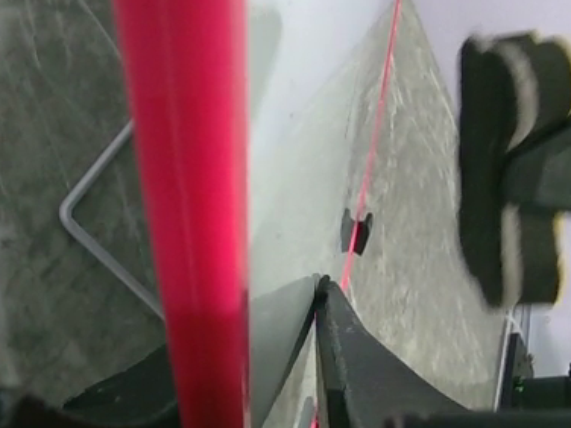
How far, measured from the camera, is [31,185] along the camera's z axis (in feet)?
0.775

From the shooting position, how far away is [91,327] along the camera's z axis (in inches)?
9.60

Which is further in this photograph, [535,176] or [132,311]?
[132,311]

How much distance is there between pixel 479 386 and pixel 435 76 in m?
0.370

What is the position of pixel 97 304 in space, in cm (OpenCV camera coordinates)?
(-7.8, 3.8, 24.9)

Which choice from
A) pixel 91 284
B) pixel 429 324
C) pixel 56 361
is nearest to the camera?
pixel 56 361

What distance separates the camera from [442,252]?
604mm

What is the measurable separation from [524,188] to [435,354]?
16.46 inches

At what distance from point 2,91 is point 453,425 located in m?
0.243

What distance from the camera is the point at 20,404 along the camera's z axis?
0.034 metres

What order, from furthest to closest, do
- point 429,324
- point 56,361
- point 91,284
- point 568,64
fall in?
1. point 429,324
2. point 91,284
3. point 56,361
4. point 568,64

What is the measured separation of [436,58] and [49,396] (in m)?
0.701

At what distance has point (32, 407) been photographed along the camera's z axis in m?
0.035

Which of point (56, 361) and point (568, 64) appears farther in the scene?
point (56, 361)

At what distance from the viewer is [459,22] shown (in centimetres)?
76.3

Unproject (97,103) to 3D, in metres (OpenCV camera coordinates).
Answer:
(-0.085, -0.050, 0.274)

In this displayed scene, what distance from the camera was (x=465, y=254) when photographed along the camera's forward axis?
16.5 centimetres

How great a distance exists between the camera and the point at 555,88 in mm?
133

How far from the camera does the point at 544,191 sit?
0.460 feet

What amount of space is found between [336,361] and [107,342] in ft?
0.588

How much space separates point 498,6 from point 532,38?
2.193 feet

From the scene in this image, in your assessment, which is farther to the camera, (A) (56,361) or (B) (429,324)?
(B) (429,324)

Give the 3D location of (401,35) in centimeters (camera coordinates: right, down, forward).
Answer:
(12.9, -19.8, 65.8)
